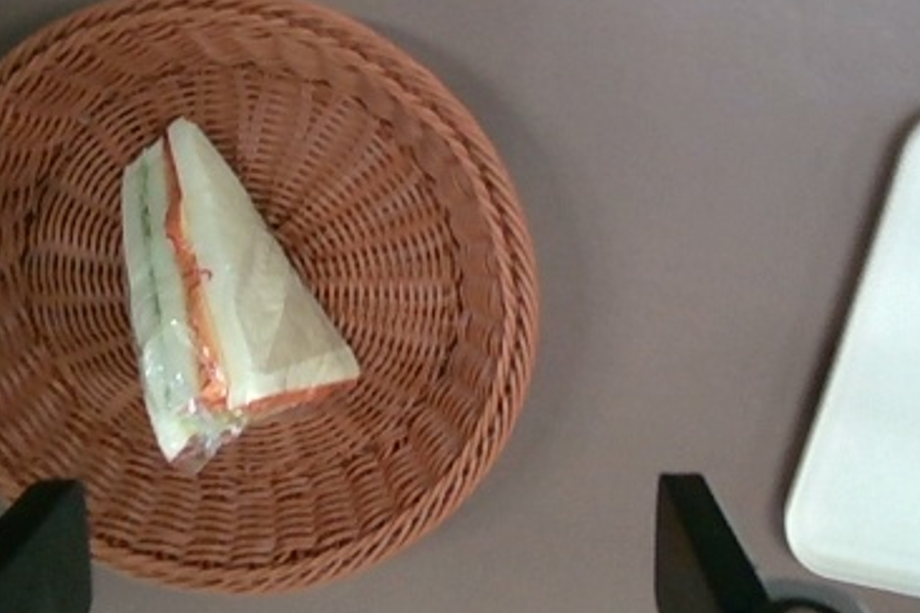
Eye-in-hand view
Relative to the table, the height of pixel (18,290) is 17 mm.
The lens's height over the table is 484 mm.
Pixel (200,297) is 101 mm above the table.
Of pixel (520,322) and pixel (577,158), pixel (520,322) is higher.
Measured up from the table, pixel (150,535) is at 43 mm.
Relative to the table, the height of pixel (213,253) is 88 mm.
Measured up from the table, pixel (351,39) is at 57 mm.
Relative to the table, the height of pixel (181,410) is 130 mm.
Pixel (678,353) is 0 mm above the table.
